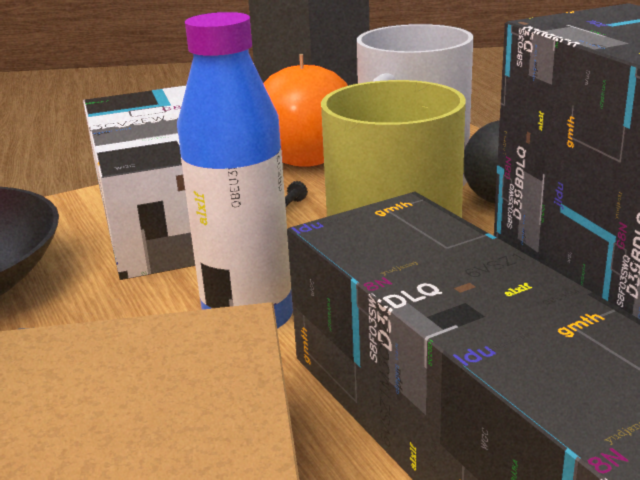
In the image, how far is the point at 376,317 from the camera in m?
0.33

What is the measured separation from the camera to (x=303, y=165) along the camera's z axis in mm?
628

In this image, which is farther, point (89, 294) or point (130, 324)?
point (89, 294)

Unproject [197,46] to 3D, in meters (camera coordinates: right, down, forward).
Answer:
(-0.056, -0.088, 0.377)

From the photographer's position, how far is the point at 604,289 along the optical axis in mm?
320

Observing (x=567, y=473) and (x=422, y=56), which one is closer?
(x=567, y=473)

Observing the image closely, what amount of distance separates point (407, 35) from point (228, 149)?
264mm

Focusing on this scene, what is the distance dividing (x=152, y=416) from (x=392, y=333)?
3.70 inches

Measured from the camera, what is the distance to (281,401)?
29.7 centimetres

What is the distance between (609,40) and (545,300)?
0.328ft

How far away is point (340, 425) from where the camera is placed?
368 mm

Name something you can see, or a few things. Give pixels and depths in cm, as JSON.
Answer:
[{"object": "bottle", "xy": [233, 171], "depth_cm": 39.2}]

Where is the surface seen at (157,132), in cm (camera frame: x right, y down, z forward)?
(-10.3, -6.8, 52.7)

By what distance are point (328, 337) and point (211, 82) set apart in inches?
5.06

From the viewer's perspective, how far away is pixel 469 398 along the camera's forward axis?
0.918 feet

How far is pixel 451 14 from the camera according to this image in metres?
3.73

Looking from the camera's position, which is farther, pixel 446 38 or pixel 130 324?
pixel 446 38

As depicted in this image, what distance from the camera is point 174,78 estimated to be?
3590 mm
